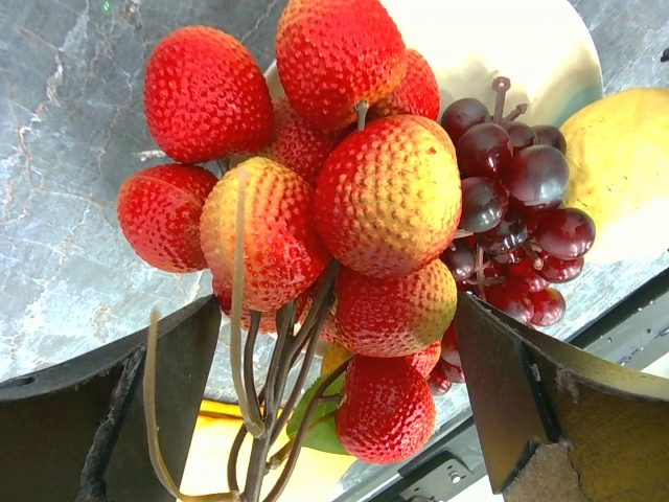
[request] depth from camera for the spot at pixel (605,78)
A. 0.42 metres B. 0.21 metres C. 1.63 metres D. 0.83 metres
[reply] B
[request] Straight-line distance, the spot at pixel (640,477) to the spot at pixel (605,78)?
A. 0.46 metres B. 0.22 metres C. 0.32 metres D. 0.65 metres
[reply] B
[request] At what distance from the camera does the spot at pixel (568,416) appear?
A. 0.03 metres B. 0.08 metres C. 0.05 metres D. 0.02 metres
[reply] B
